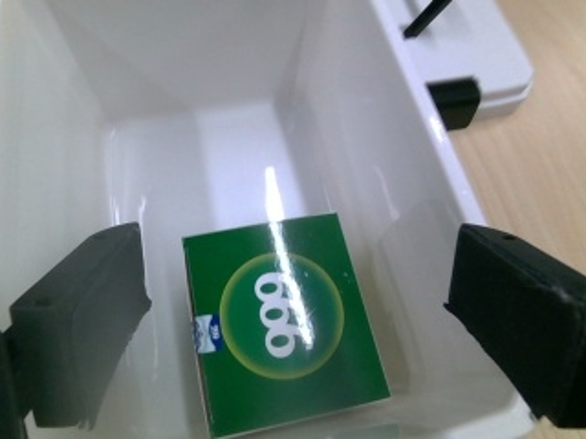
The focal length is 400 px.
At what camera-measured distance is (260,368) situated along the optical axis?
162 millimetres

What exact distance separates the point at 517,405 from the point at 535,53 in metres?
0.348

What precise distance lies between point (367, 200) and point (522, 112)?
194 millimetres

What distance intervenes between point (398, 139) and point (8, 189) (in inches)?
6.50

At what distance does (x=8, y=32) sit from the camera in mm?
165

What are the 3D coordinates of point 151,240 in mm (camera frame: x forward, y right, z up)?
(258, -94, -14)

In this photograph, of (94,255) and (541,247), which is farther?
(541,247)

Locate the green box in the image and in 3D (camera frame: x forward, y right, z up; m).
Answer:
(284,324), at (0.170, -0.004, -0.045)

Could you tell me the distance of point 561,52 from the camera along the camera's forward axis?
36.3 centimetres

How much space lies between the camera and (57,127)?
0.660 ft

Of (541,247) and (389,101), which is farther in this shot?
(541,247)

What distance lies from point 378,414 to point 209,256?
0.099 metres

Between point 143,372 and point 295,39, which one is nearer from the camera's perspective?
point 143,372

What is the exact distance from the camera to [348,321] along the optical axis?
0.174 metres

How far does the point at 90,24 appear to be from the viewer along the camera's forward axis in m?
0.211

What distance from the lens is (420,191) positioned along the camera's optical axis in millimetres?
175

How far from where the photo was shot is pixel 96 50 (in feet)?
0.740

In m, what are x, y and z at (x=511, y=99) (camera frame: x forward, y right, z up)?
(0.316, 0.166, 0.092)
